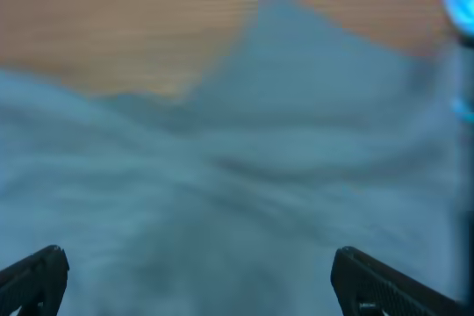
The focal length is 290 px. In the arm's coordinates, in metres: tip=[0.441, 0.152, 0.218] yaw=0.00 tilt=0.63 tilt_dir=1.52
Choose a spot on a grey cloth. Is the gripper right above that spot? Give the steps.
Grey cloth: pixel (200, 198)
Spot straight below the gripper: (192, 229)
Gap right in the picture ≈ 0.009 m
Gap up in the picture ≈ 0.034 m
Picture right, in the arm's axes = (cos(yaw), sin(yaw)) = (cos(0.00), sin(0.00)) = (1.000, 0.000)
Picture up, in the arm's axes = (-sin(yaw), cos(yaw)) = (0.000, 1.000)
Move = gap right × picture right + gap up × picture up = 0.009 × (1.000, 0.000) + 0.034 × (0.000, 1.000) = (0.009, 0.034) m
Target = tip + move = (0.441, 0.152) + (0.009, 0.034) = (0.450, 0.186) m
Distance to move = √(0.009² + 0.034²) = 0.035 m
Lined up (within 0.02 m)? 0.035 ≥ 0.02, so no
